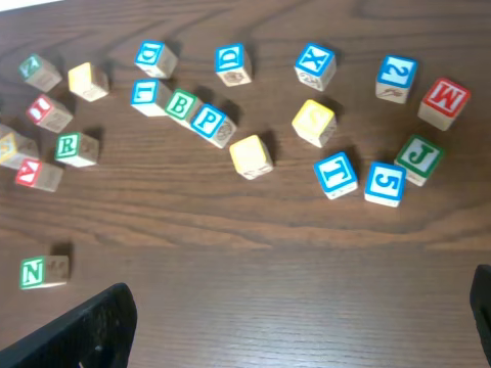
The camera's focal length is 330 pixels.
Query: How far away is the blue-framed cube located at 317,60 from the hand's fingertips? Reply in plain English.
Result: The blue-framed cube located at 317,60 lies roughly 277 mm from the fingertips.
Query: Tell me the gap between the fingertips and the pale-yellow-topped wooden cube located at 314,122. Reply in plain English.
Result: The gap between the jaw tips and the pale-yellow-topped wooden cube located at 314,122 is about 235 mm.
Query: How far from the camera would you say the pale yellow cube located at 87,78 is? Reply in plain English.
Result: The pale yellow cube located at 87,78 sits 389 mm from the camera.
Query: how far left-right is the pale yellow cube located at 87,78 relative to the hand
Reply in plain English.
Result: To line the gripper up with the pale yellow cube located at 87,78, it needs to move 244 mm left.
